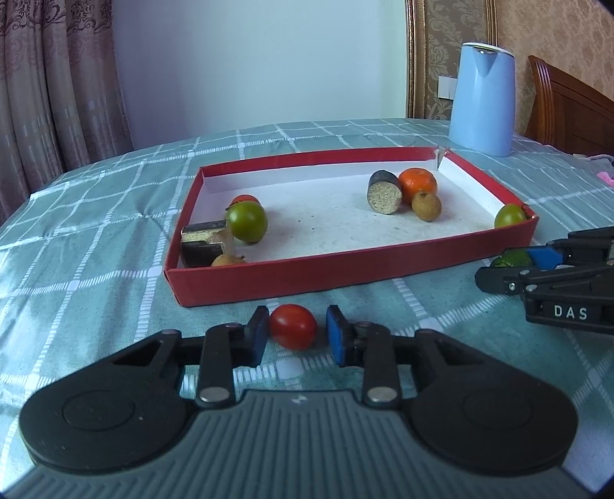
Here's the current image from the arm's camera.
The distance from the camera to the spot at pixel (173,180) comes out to 37 cm.
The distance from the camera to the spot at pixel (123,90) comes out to 98 cm.
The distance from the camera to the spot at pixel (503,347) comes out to 13 cm.
